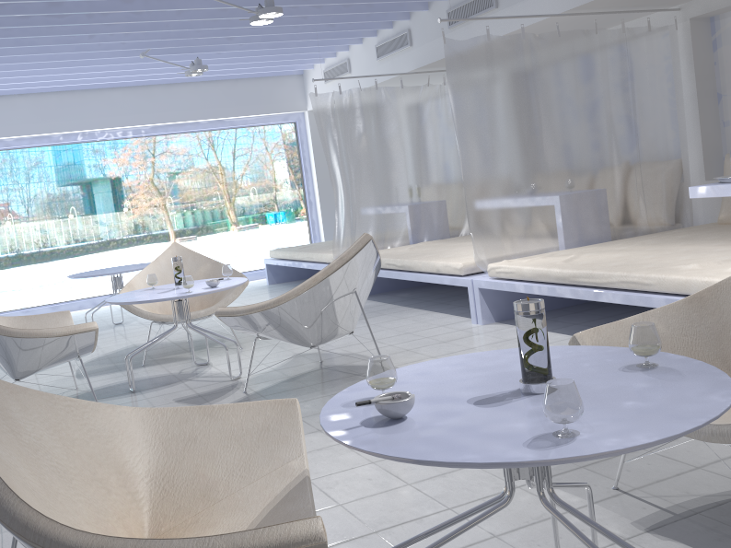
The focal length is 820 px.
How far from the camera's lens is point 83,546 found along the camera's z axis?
1.29 m

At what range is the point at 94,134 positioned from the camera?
30.1ft

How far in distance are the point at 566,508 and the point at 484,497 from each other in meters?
0.90

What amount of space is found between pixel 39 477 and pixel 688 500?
1737mm

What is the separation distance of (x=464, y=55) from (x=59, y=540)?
176 inches

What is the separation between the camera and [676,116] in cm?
602

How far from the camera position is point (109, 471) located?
1905 mm

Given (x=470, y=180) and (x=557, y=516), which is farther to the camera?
(x=470, y=180)

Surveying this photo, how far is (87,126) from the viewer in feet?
29.6

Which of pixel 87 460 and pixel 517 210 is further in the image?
pixel 517 210

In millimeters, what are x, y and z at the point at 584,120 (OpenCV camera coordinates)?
(1513, -1066, 5671)

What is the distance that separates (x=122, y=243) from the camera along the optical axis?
432 inches

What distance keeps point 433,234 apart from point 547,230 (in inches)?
88.6

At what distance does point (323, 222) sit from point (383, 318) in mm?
4358

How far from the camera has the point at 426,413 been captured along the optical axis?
1631 millimetres

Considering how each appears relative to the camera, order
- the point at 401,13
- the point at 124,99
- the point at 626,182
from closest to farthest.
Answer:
the point at 626,182 → the point at 401,13 → the point at 124,99

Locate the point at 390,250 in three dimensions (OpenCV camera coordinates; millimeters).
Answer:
(214, -197, 6963)

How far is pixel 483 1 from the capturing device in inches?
252

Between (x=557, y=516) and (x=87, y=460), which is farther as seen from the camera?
(x=87, y=460)

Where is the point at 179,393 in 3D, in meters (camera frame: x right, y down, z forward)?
(-1.02, 0.65, 4.45)

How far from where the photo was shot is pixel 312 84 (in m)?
9.83

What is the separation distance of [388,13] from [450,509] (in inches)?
229

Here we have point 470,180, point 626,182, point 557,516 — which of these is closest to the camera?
point 557,516
